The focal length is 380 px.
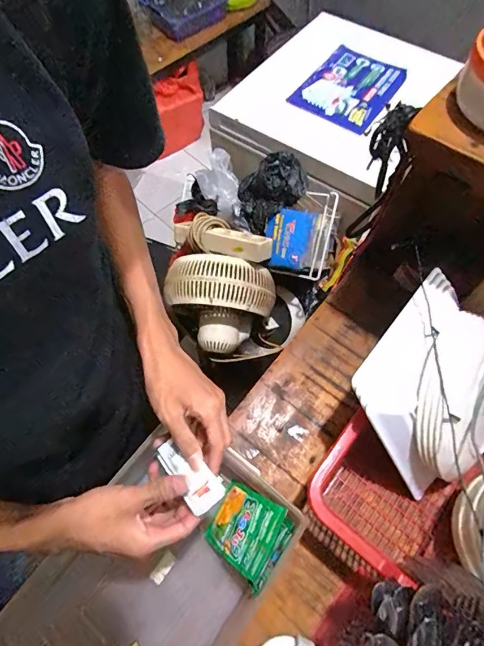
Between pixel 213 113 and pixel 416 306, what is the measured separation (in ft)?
2.40

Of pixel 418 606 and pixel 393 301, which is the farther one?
pixel 393 301

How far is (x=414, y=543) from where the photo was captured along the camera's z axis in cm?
46.6

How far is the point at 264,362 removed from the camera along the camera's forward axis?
1019mm

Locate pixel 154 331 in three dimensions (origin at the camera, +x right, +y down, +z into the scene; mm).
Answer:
(-88, 8, 381)

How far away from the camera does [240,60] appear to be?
2.13 meters

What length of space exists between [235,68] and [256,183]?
6.033 ft

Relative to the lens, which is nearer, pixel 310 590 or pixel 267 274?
pixel 310 590

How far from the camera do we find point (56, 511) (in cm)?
32.1

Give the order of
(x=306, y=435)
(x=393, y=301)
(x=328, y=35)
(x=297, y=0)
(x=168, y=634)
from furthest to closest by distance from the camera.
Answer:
(x=297, y=0), (x=328, y=35), (x=393, y=301), (x=306, y=435), (x=168, y=634)

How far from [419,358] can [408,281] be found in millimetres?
235

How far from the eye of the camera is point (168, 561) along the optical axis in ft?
1.44

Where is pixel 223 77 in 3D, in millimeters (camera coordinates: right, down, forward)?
(-113, -1459, 2255)

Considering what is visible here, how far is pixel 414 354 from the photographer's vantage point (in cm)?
42.0

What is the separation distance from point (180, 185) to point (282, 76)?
1.11m

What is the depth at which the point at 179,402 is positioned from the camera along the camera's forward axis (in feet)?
1.20

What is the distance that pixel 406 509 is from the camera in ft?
1.58

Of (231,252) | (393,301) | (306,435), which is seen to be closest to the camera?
(306,435)

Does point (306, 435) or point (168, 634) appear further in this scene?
point (306, 435)

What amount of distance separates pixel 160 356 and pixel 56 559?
11.21 inches

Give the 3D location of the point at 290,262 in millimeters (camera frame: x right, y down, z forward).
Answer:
(100, -124, 772)

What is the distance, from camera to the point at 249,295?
748 mm

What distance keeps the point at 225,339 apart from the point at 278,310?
0.17 metres
